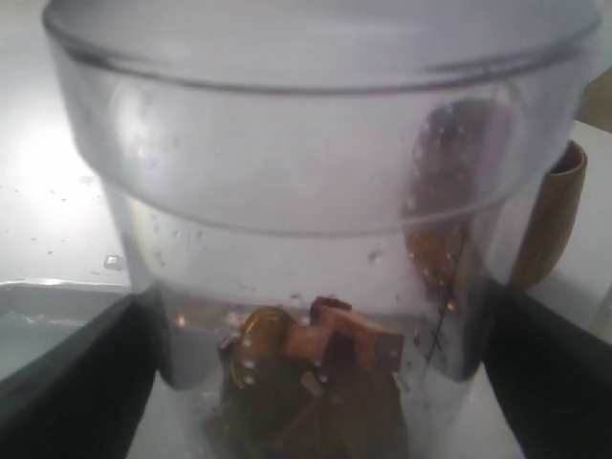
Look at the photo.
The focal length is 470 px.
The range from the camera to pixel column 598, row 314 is 244mm.
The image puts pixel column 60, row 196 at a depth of 306mm.
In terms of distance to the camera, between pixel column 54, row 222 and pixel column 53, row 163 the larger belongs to pixel column 53, row 163.
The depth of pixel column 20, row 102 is 435mm.
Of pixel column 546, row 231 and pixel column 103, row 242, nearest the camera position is pixel column 546, row 231.
